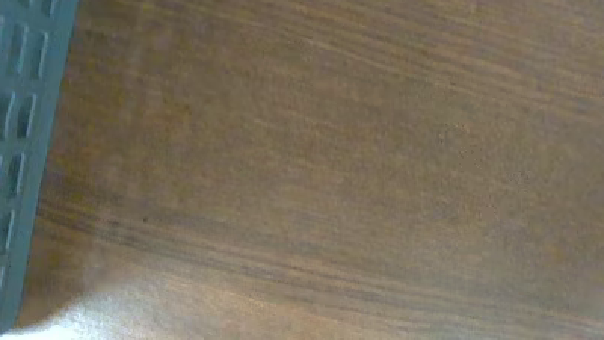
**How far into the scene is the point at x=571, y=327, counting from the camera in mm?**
roughly 325 millimeters

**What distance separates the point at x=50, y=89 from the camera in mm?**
roughly 346 millimeters

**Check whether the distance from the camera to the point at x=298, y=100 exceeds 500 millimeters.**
no

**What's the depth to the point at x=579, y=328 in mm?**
roughly 324 millimeters

